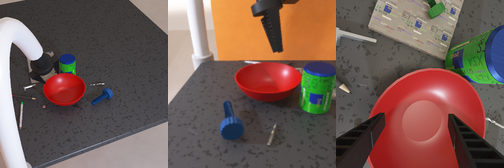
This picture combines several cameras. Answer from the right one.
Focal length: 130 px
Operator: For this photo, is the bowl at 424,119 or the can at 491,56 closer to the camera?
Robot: the can
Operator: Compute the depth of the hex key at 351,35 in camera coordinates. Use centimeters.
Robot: approx. 20.0 cm
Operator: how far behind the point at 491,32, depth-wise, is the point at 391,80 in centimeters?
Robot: approx. 7.2 cm
